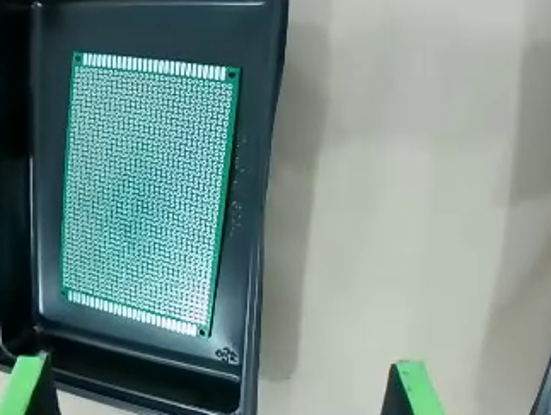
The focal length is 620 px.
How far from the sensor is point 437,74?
0.741 ft

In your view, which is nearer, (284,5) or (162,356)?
(284,5)

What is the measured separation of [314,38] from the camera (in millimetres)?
234

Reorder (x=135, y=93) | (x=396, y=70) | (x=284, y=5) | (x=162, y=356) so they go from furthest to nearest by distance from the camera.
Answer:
(x=162, y=356)
(x=135, y=93)
(x=396, y=70)
(x=284, y=5)

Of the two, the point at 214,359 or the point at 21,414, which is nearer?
the point at 21,414

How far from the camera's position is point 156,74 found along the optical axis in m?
0.252

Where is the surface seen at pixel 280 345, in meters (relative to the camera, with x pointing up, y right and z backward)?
(-0.061, 0.003, -0.263)

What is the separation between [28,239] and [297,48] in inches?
6.22

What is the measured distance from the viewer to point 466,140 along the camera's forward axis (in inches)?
8.97

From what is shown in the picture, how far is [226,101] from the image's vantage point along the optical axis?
0.246 metres

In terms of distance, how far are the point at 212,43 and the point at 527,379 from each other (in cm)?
19.4

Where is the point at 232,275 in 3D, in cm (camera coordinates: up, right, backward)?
(-2.9, -1.8, -26.0)

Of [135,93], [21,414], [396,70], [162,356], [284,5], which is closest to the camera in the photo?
[21,414]

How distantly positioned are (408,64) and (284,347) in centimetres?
13.0

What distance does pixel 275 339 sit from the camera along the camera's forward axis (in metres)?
0.263

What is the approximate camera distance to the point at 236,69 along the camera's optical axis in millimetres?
242

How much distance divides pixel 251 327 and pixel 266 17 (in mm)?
114

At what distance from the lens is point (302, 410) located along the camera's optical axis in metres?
0.267

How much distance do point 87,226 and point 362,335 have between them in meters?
0.134

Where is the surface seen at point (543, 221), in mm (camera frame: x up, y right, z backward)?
(-5, 106, -226)

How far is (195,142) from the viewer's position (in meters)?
0.253

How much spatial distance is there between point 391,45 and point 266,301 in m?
0.118

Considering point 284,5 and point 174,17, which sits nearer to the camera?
point 284,5
